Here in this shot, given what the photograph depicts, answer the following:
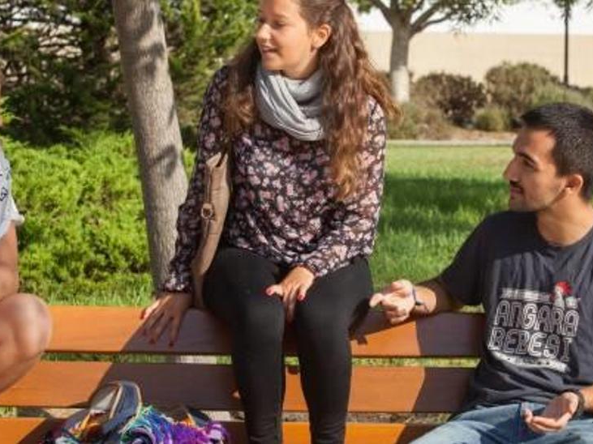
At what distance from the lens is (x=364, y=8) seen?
39875mm

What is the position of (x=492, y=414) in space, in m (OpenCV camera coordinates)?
(0.48, 0.47, 3.70)

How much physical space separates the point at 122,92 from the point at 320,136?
6.85 m

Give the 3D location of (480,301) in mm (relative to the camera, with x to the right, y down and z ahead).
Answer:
(479, 208, 3910)

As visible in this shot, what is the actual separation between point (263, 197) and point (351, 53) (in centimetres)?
45

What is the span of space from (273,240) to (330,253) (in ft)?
0.62

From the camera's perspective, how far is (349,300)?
3778 mm

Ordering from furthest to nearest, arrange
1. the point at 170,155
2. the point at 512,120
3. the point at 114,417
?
the point at 512,120, the point at 170,155, the point at 114,417

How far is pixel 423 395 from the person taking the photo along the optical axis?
3.94 m

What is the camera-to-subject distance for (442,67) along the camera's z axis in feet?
224

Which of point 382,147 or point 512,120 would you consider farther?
point 512,120

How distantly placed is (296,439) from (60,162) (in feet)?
15.2

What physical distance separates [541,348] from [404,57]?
121 feet

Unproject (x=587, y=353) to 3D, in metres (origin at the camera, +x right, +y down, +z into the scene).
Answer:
(0.71, 0.32, 3.67)

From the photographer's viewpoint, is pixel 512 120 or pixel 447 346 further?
pixel 512 120

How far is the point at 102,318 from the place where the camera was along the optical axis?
3.89 metres

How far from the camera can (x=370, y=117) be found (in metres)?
3.94

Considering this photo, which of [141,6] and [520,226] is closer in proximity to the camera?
[520,226]

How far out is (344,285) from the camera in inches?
150

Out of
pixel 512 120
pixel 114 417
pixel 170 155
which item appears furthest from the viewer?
pixel 512 120

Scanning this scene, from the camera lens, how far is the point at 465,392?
392 cm

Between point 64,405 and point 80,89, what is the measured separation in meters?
6.56

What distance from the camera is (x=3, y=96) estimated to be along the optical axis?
33.3 feet
